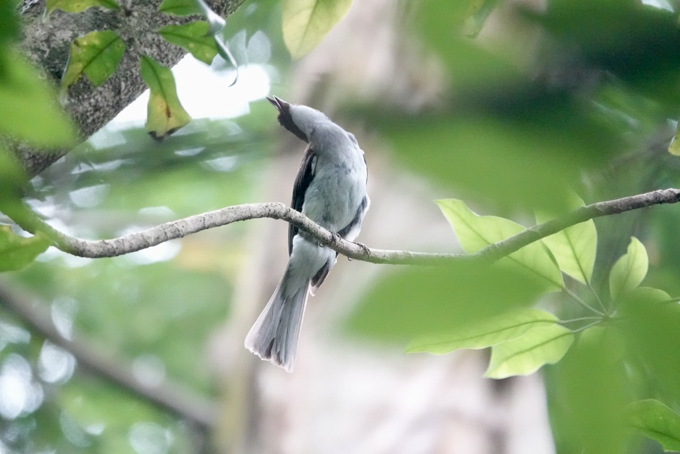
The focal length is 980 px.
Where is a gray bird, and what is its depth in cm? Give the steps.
Location: (323, 206)
Edge pixels: (278, 365), (335, 124)
Size in pixels = √((335 − 278)² + (365 − 124)²) = 248 px
Physical size ≈ 18.5 cm
Distance from the camera = focal length × physical size / size in pixels = 980 × 18.5 / 248 = 73.1 cm
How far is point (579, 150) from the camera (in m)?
0.295
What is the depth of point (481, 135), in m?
0.293
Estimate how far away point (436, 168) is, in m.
0.291
